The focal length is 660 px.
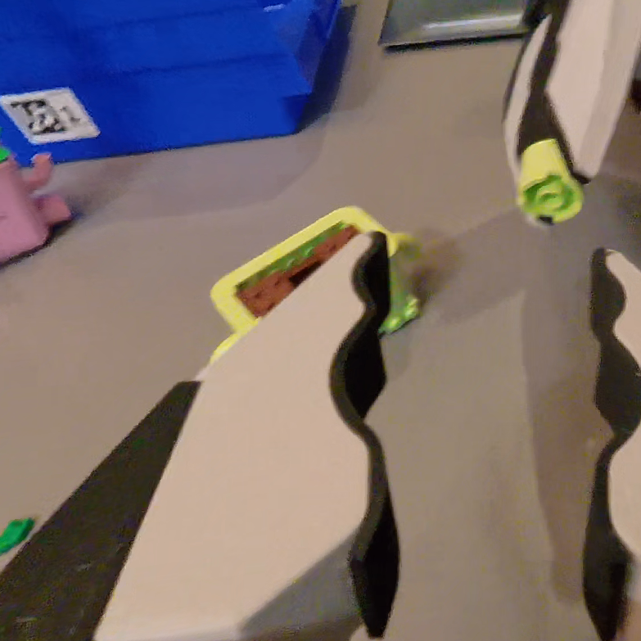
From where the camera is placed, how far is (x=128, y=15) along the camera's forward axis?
358mm

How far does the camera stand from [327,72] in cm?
44.6

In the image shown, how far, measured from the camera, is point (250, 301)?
0.825 ft

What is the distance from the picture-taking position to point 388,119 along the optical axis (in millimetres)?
389

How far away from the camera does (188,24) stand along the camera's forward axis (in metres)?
0.356

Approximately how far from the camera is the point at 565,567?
0.187 meters
